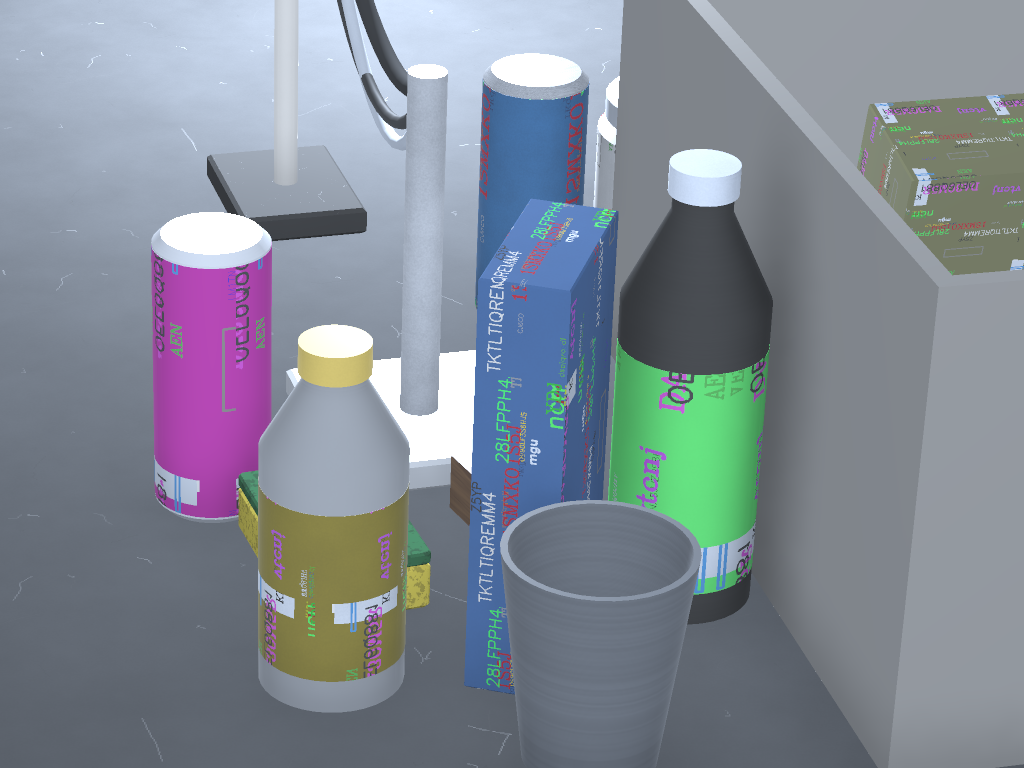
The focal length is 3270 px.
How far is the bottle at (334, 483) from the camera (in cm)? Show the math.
Physical size ≈ 16.2 cm
Endpoints: (334, 325), (334, 712)
Apparent size = 712 − 325 = 387 px
Distance from the camera = focal length × physical size / apparent size = 3270 × 16.2 / 387 = 136.9 cm
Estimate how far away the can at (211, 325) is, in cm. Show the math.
Physical size ≈ 14.0 cm
Endpoints: (211, 212), (211, 522)
Apparent size = 522 − 212 = 310 px
Distance from the camera = focal length × physical size / apparent size = 3270 × 14.0 / 310 = 147.7 cm
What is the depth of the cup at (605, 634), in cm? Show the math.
Physical size ≈ 6.8 cm
Endpoints: (509, 634), (684, 634)
Apparent size = 684 − 509 = 175 px
Distance from the camera = focal length × physical size / apparent size = 3270 × 6.8 / 175 = 127.1 cm
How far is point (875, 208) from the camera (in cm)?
127.9
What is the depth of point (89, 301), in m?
1.682
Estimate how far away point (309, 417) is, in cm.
130.1
